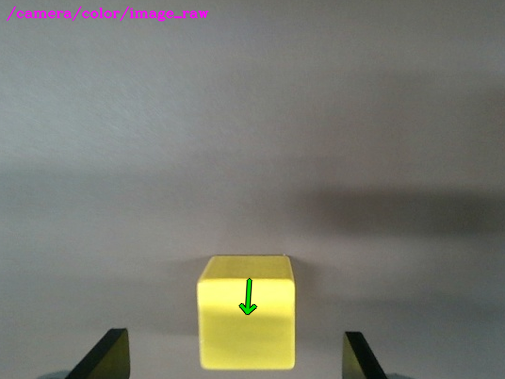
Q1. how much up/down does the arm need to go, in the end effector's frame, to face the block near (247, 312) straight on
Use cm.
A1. up: 0.6 cm

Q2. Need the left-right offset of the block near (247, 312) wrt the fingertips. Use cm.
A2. right: 0.3 cm

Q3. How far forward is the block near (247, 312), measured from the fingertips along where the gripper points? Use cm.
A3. 1.8 cm

